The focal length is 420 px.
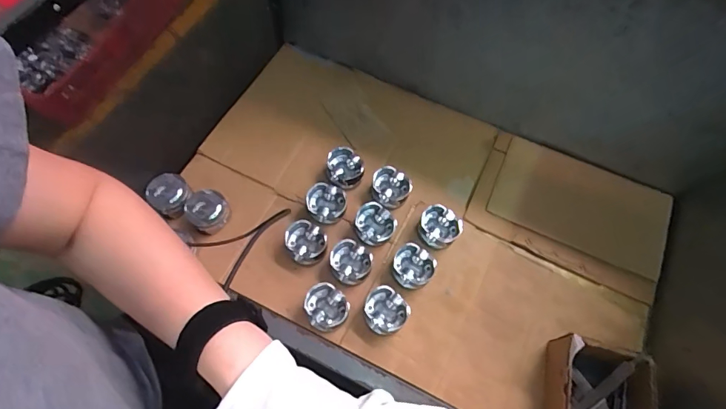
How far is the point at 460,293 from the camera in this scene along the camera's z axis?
85.9 centimetres

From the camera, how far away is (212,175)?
3.094 feet

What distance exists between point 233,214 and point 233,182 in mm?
72

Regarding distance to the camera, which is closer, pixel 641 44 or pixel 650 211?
pixel 641 44

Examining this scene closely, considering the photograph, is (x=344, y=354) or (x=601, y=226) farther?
(x=601, y=226)

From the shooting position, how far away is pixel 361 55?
1081mm

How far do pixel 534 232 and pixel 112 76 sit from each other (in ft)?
4.06

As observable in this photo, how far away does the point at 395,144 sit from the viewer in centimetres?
102.2

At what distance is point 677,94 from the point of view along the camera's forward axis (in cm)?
76.6

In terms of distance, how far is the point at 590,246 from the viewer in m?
0.92

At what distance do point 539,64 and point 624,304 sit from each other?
1.731 ft

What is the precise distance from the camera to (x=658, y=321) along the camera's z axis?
0.84 meters

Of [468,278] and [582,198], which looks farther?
[582,198]

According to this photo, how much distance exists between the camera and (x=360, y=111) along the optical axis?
1.04 m

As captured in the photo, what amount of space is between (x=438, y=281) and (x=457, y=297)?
5.1 centimetres

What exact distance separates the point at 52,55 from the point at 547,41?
4.466ft

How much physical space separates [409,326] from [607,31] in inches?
25.31

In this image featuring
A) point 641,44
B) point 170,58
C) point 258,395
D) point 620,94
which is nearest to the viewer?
point 258,395

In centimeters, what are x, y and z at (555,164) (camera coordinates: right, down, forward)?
(45.9, -9.6, 99.6)

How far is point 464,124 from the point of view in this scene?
1.03 metres

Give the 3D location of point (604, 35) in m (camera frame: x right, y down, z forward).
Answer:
(0.423, -0.295, 0.730)

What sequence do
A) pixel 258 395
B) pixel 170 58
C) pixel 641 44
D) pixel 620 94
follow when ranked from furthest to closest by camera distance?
1. pixel 170 58
2. pixel 620 94
3. pixel 641 44
4. pixel 258 395

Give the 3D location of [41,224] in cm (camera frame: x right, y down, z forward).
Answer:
(-22.8, 1.4, 29.5)
